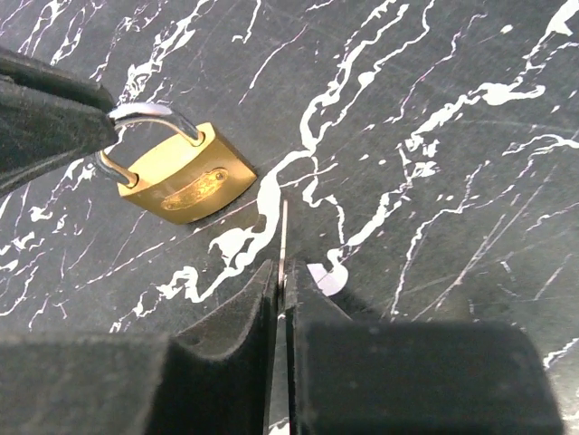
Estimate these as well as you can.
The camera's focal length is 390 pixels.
Between the spot at pixel (516, 116) and the key near (283, 232), what's closest to the camera? the spot at pixel (516, 116)
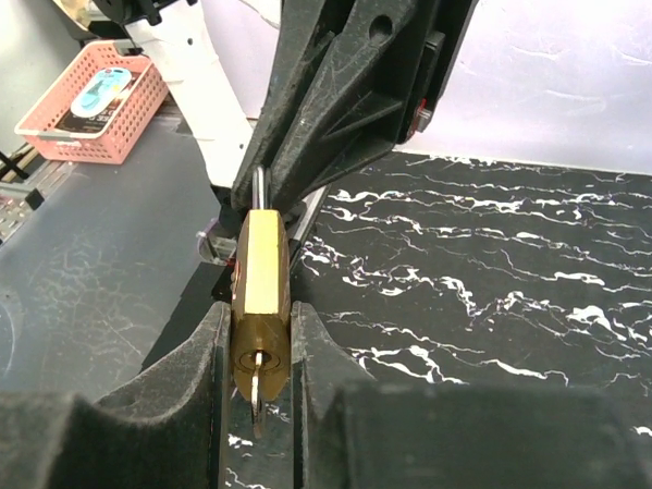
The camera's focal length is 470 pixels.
Between the spot at pixel (631, 269) and the padlock near (262, 272), what's closest to the camera? the padlock near (262, 272)
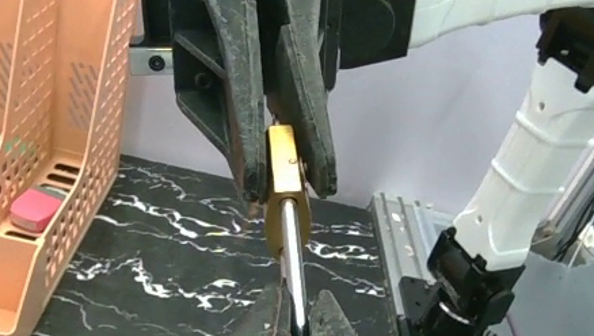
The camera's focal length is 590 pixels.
Between the padlock near (284, 174) and the spot at pixel (591, 61), what's closest to the camera? the padlock near (284, 174)
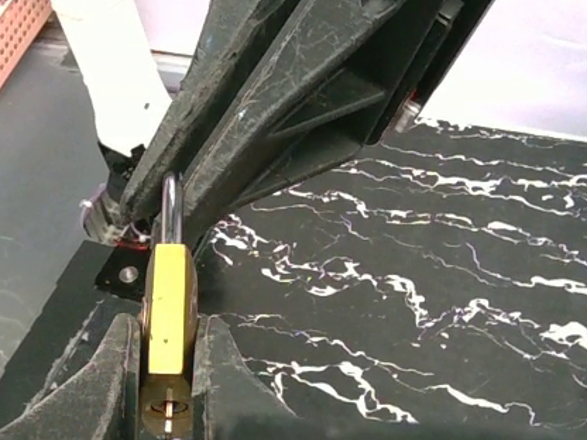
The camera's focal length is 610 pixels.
Between the spot at pixel (194, 351) and the spot at pixel (209, 289), what's closest to the camera? the spot at pixel (194, 351)
